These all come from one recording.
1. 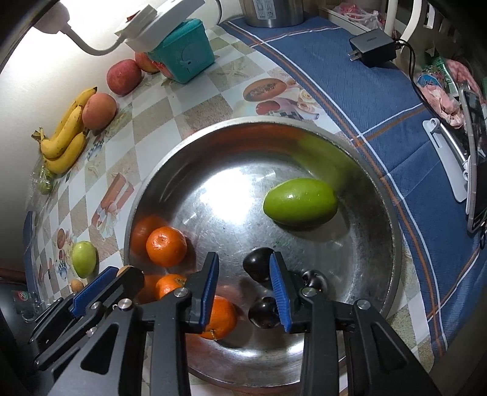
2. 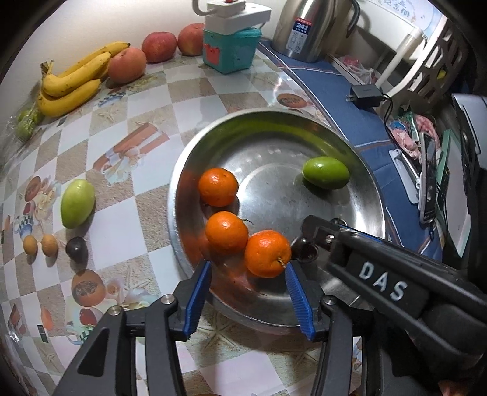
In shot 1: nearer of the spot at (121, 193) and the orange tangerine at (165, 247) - the orange tangerine at (165, 247)
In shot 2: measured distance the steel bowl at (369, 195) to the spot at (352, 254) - 0.181m
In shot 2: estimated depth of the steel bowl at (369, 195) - 0.197m
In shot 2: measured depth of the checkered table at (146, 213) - 0.169m
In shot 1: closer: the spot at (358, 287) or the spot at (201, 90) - the spot at (358, 287)
